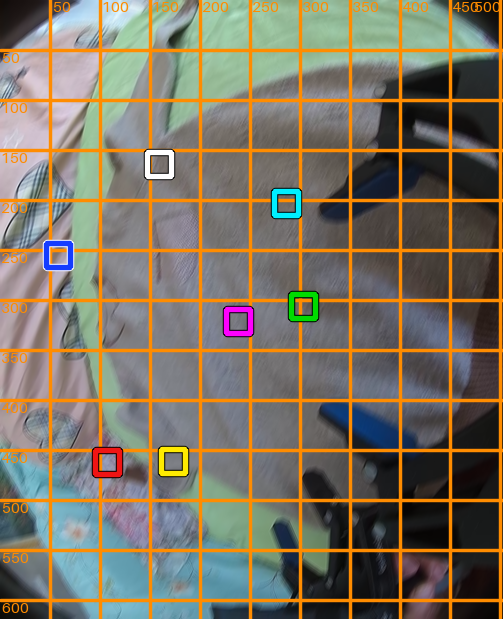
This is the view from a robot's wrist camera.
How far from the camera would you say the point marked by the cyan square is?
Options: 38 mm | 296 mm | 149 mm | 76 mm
149 mm
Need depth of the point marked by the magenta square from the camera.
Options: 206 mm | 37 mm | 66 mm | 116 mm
206 mm
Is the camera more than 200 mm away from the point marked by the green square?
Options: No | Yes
No
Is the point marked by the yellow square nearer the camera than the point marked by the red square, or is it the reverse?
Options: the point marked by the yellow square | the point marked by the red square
the point marked by the yellow square
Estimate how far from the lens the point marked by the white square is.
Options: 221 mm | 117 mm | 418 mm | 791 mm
221 mm
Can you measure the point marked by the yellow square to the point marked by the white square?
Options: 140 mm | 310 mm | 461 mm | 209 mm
461 mm
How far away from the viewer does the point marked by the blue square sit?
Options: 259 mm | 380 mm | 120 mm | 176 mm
380 mm
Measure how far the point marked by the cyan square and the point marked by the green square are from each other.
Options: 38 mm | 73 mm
73 mm
